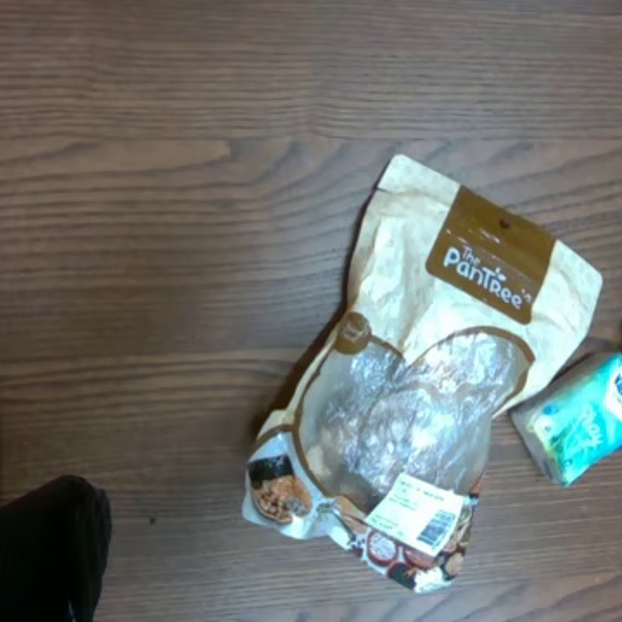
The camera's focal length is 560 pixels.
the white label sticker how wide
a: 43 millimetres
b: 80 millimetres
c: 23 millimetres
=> a
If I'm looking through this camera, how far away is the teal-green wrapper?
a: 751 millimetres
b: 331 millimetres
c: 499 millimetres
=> b
